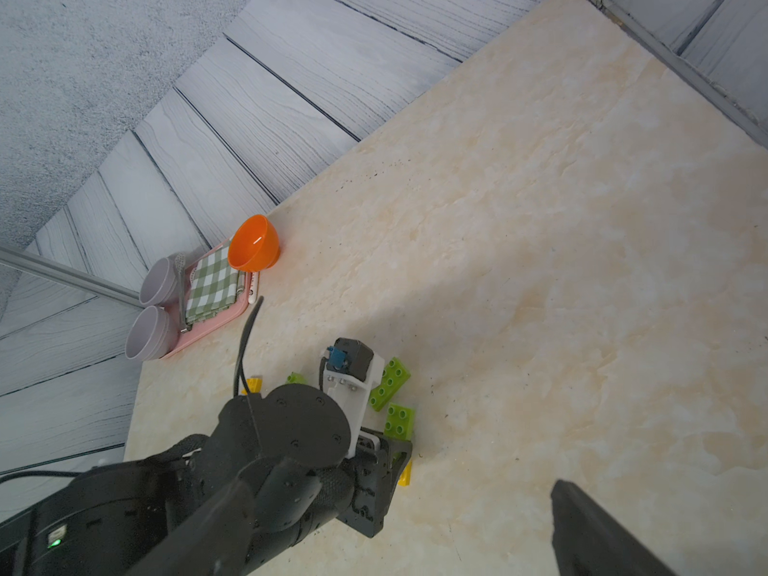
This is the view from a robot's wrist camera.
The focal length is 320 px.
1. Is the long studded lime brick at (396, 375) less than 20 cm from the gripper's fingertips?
nope
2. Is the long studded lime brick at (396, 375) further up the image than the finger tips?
yep
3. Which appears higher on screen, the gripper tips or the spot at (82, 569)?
the gripper tips
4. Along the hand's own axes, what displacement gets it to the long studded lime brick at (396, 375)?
left by 0.9 cm, down by 16.3 cm and forward by 26.1 cm
